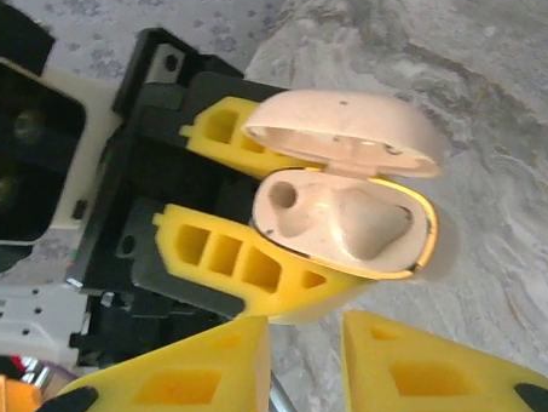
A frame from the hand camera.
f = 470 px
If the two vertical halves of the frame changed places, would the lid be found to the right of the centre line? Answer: no
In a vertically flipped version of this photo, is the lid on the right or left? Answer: right
